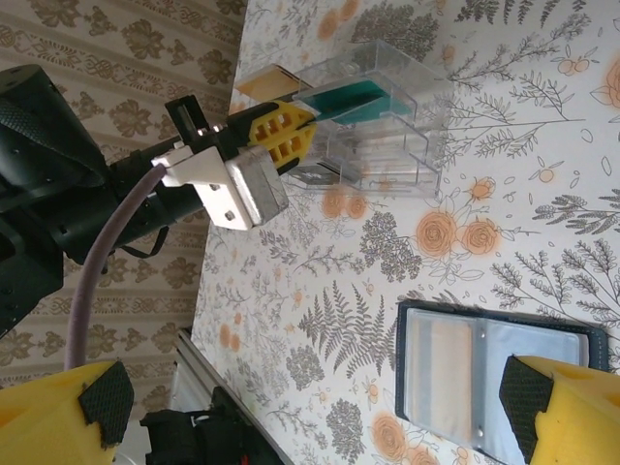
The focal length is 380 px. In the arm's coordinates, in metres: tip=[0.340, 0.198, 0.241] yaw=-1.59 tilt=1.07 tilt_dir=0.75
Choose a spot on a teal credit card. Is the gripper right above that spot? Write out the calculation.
Teal credit card: at (358, 102)
Going straight down, the gripper lands at: (605, 341)
Error right in the image ≈ -0.111 m
Error up in the image ≈ 0.186 m
Image right, in the arm's axes = (cos(yaw), sin(yaw)) = (cos(-1.59), sin(-1.59)) = (-0.019, -1.000)
Image up, in the arm's axes = (-sin(yaw), cos(yaw)) = (1.000, -0.019)
Move = error right * image right + error up * image up = -0.111 * (-0.019, -1.000) + 0.186 * (1.000, -0.019) = (0.188, 0.107) m
Target = tip + move = (0.340, 0.198) + (0.188, 0.107) = (0.528, 0.305) m
Distance to move = sqrt(0.188^2 + 0.107^2) = 0.216 m
Lined up (within 0.02 m)? 0.216 >= 0.02, so no
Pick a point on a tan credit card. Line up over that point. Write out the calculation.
Tan credit card: at (272, 82)
Going straight down, the gripper lands at: (605, 341)
Error right in the image ≈ -0.200 m
Error up in the image ≈ 0.245 m
Image right, in the arm's axes = (cos(yaw), sin(yaw)) = (cos(-1.59), sin(-1.59)) = (-0.019, -1.000)
Image up, in the arm's axes = (-sin(yaw), cos(yaw)) = (1.000, -0.019)
Move = error right * image right + error up * image up = -0.200 * (-0.019, -1.000) + 0.245 * (1.000, -0.019) = (0.249, 0.195) m
Target = tip + move = (0.340, 0.198) + (0.249, 0.195) = (0.589, 0.393) m
Distance to move = sqrt(0.249^2 + 0.195^2) = 0.316 m
Already lined up (within 0.02 m)? 0.316 >= 0.02, so no
